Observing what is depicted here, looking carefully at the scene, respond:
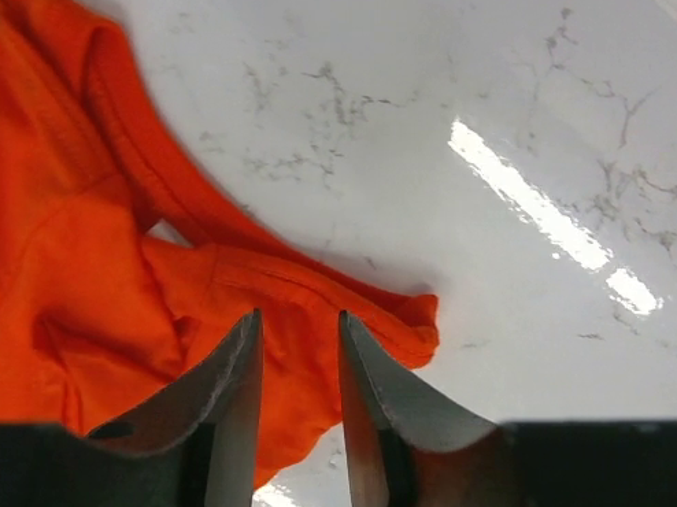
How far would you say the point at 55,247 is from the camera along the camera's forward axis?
0.712 ft

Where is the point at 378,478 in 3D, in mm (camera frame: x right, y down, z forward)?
(5, 28, 67)

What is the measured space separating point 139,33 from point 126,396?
154 mm

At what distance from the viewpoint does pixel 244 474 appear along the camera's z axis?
0.331 feet

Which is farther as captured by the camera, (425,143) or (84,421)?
(84,421)

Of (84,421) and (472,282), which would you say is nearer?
(472,282)

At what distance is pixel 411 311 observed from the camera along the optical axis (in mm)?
220

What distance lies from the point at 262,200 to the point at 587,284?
133mm

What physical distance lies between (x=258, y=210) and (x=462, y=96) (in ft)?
0.299

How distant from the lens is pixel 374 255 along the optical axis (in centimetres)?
22.1

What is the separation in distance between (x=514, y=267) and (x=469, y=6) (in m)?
0.099

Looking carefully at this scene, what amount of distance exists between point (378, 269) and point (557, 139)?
8.3 centimetres

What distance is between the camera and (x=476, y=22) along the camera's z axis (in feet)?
0.629

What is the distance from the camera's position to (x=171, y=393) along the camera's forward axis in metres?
0.089

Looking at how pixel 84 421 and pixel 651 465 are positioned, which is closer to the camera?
pixel 651 465

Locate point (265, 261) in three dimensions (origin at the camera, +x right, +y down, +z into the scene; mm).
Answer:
(-30, 3, 218)

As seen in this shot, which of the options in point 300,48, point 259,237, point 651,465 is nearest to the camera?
point 651,465

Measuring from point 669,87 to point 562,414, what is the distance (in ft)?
0.438

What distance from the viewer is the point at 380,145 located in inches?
8.19

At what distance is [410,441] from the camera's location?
6.6 centimetres

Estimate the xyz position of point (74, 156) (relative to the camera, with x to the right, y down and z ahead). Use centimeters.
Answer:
(-10.6, -3.9, 20.7)

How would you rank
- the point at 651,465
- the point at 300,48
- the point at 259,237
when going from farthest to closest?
1. the point at 259,237
2. the point at 300,48
3. the point at 651,465

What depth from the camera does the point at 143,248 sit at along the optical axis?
8.47 inches
